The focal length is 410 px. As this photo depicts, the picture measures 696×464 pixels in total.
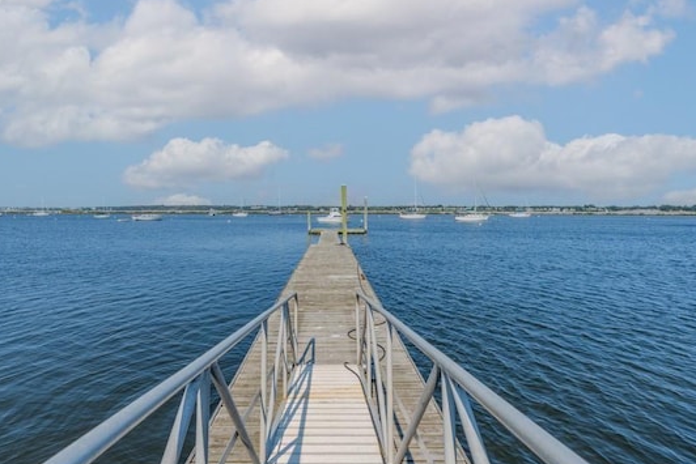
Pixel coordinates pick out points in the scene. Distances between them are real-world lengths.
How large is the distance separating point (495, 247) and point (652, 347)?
34497mm

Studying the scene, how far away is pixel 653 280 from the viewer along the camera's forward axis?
26.1 m

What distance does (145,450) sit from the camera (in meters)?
7.61

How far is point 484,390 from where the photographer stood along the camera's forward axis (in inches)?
77.2

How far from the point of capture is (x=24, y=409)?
29.0 feet

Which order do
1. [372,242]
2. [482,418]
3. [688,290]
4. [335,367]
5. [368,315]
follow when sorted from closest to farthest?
1. [368,315]
2. [335,367]
3. [482,418]
4. [688,290]
5. [372,242]

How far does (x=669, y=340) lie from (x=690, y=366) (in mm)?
2424

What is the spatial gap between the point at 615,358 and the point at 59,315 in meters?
19.7

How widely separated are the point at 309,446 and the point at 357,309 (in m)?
3.08

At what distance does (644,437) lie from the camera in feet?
28.3

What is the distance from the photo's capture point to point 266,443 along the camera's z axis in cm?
428

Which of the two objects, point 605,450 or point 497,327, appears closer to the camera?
point 605,450

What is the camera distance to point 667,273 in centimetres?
2897

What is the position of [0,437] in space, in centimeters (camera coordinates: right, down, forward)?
(-684, 405, 785)

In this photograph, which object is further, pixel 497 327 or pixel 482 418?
pixel 497 327

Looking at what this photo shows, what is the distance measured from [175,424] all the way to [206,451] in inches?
22.9

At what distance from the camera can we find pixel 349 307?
12334 millimetres

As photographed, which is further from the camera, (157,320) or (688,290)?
(688,290)

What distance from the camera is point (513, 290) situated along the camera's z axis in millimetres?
22045

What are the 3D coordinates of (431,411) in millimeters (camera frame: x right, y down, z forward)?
(1187, 2584, 6032)

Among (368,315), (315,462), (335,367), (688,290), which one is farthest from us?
(688,290)

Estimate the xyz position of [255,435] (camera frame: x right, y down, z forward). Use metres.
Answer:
(-1.36, 2.98, 6.01)

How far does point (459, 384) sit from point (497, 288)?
71.7 feet
